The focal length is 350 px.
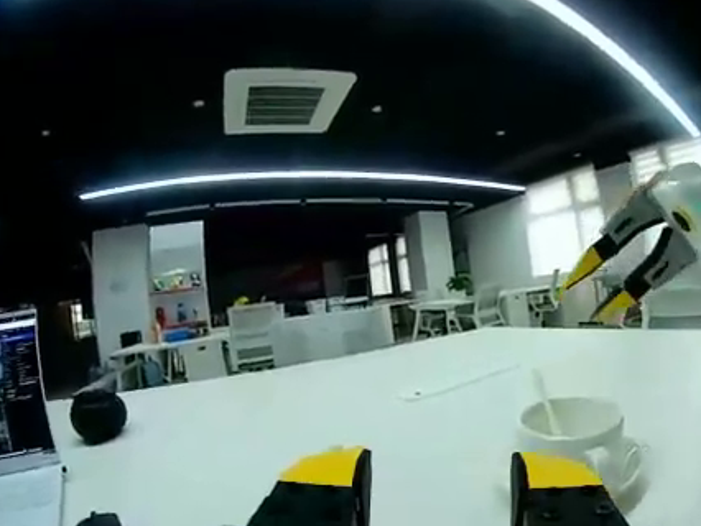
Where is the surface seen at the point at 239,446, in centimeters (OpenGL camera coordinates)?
(-18.8, -27.5, -47.1)

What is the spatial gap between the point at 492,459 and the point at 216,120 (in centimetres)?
313.3

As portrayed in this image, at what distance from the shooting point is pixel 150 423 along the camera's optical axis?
59.4cm

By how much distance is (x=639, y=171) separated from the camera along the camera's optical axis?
311.3cm

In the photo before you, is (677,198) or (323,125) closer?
(677,198)

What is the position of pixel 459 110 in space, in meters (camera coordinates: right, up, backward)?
(0.964, 1.466, -2.952)

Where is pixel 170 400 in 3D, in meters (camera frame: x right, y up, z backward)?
(-0.498, -0.339, -0.782)

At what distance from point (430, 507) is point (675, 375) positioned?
1.582ft

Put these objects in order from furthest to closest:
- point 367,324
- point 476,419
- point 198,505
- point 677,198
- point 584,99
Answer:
point 584,99 > point 367,324 > point 476,419 > point 198,505 > point 677,198

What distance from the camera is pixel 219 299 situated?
5098 mm

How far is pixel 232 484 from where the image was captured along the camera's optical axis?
0.35m

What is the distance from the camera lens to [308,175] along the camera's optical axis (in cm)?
407.7

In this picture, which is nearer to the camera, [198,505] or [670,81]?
[198,505]

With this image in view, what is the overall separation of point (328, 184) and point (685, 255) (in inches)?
186.36

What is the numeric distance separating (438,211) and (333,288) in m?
2.26

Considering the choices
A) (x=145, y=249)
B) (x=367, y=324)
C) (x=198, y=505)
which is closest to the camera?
(x=198, y=505)

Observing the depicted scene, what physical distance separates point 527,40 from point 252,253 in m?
4.70

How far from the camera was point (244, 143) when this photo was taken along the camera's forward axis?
322.1cm

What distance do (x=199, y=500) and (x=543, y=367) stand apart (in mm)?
685

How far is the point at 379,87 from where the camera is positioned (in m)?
2.59

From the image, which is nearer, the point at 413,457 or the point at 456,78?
the point at 413,457

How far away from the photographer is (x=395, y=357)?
3.373ft

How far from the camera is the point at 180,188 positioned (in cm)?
420.3
